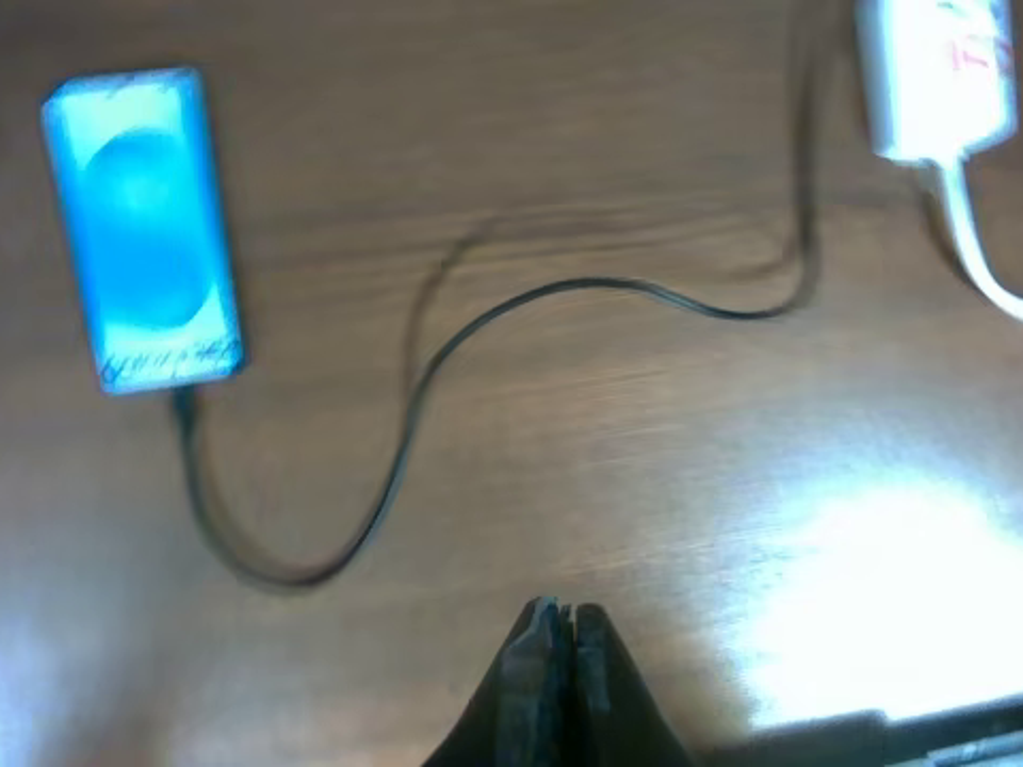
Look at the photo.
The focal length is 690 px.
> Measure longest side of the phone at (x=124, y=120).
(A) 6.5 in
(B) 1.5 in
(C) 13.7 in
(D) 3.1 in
A
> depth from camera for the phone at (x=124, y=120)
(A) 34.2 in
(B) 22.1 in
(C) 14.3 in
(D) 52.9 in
C
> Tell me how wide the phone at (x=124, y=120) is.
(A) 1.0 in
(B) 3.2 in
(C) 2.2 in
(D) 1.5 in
B
